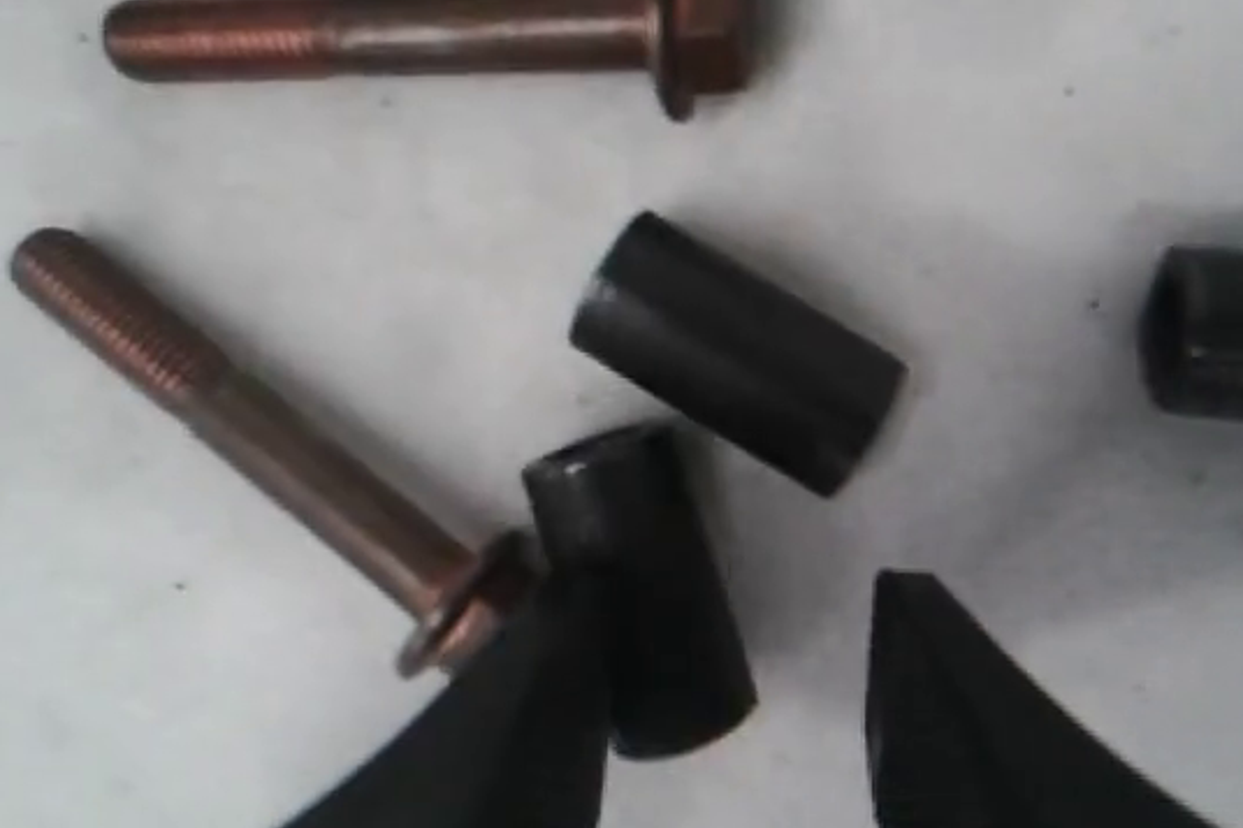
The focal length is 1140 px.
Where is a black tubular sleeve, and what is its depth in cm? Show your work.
Pixel: (648, 590)
Edge pixels: (591, 436), (690, 750)
Span in pixels = √((690 - 591)² + (750 - 436)²) = 329 px
True span ≈ 3.5 cm
Distance from the camera = focal length × true span / span in pixels = 1140 × 3.5 / 329 = 12.1 cm
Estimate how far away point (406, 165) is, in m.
0.139
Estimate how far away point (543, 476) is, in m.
0.122
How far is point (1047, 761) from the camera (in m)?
0.081
